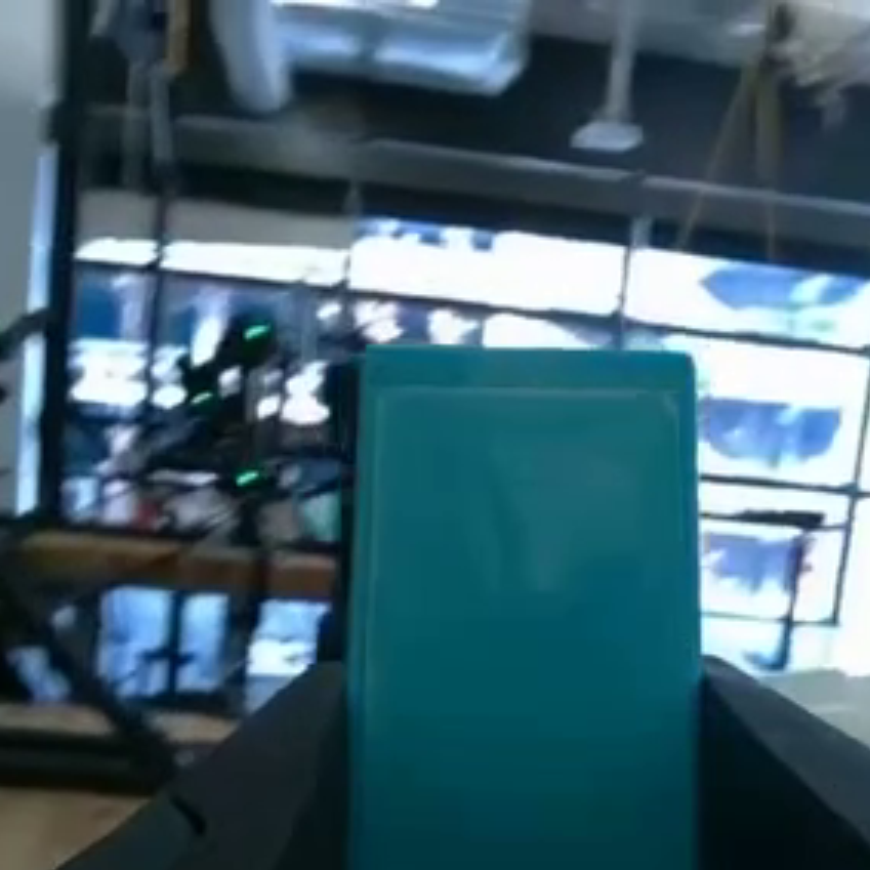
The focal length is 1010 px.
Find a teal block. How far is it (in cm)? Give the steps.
Location: (524, 557)
Endpoints: (350, 662), (698, 669)
Size in pixels = √((698 - 350)² + (669 - 662)²) = 348 px
True size ≈ 3.4 cm
Depth = focal length · true size / size in pixels = 1010 · 3.4 / 348 = 9.9 cm
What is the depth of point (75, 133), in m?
2.094
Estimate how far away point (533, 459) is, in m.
0.102
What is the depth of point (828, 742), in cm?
8.4
